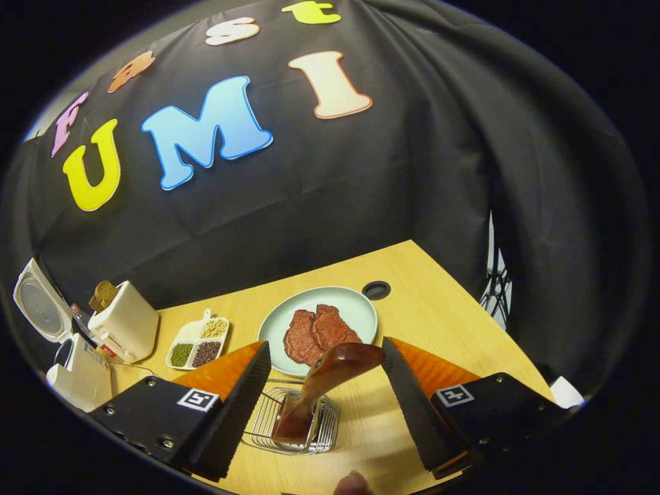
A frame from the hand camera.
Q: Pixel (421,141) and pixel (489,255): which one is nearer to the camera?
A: pixel (421,141)
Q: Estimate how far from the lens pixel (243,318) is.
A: 16.6 inches
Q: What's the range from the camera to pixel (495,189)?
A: 17.1 inches
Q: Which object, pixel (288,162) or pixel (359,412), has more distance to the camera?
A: pixel (288,162)
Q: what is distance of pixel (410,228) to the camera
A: 24.2 inches
